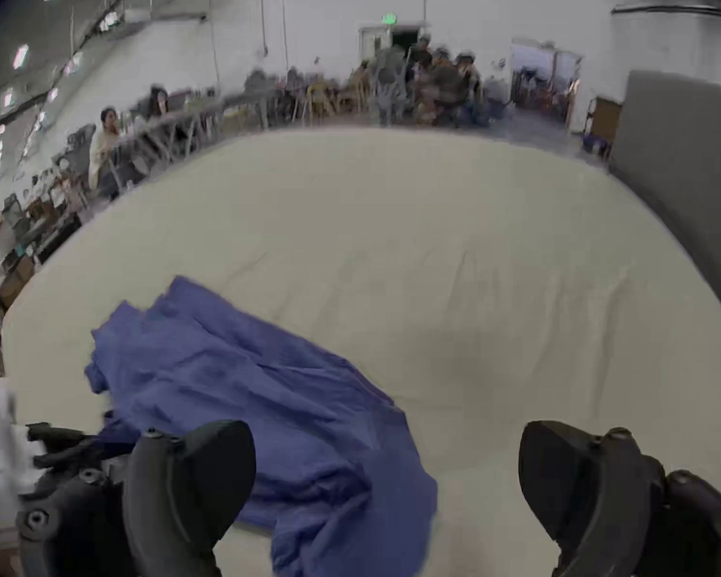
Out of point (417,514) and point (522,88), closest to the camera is point (417,514).
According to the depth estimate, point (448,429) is 19.4 centimetres from the camera.
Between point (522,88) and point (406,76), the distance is 428.6 centimetres.
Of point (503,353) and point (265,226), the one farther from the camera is point (265,226).
